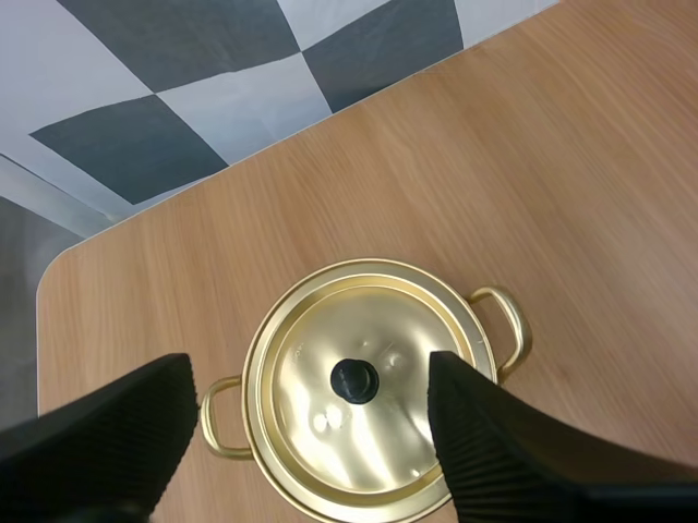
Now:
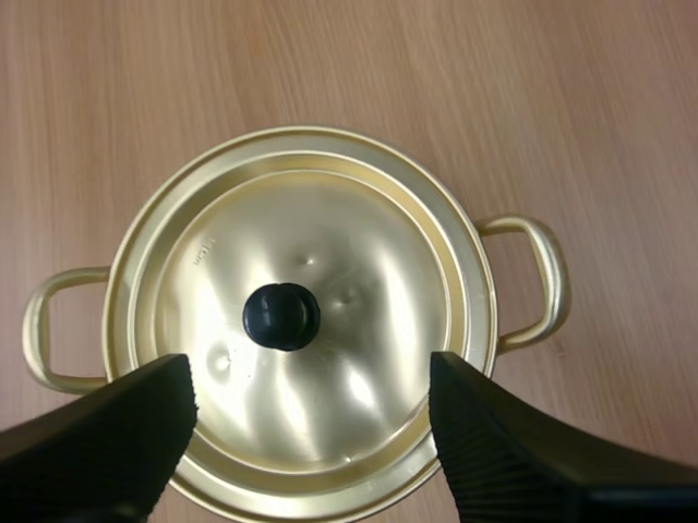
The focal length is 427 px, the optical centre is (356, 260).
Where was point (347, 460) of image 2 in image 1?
[416, 476]
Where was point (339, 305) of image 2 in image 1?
[389, 367]
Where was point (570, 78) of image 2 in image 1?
[519, 182]
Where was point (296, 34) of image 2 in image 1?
[326, 199]
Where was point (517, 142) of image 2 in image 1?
[493, 233]
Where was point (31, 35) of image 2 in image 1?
[158, 240]
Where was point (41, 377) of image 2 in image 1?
[217, 449]
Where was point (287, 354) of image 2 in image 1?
[362, 407]
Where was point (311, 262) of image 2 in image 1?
[365, 343]
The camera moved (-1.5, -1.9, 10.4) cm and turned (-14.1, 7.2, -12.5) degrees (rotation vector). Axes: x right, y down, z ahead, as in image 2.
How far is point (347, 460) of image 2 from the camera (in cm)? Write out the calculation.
In image 1: (416, 476)
Lens distortion: small
With the camera's turn undone = (416, 476) rotated by (14.1, -7.2, 12.5) degrees = (326, 358)
Parallax in y = 358 - 460 = -102 px
Pixels from centre = 358 - 260 = 98 px
Depth = (focal length * move down - pixels from centre * move ahead) / parallax = (427 * (-1.9) - 98 * 10.4) / (-102) = (-811.3 - 1019.2) / (-102) = -1830.5 / (-102) = 17.9 cm
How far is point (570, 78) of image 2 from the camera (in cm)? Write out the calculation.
In image 1: (519, 182)
Lens distortion: small
With the camera's turn undone = (519, 182) rotated by (14.1, -7.2, 12.5) degrees = (494, 106)
Parallax in x = 494 - 570 = -76 px
Pixels from centre = 494 - 356 = 138 px
Depth = (focal length * move right - pixels from centre * move ahead) / parallax = (427 * (-1.5) - 138 * 10.4) / (-76) = (-640.5 - 1435.2) / (-76) = -2075.7 / (-76) = 27.3 cm
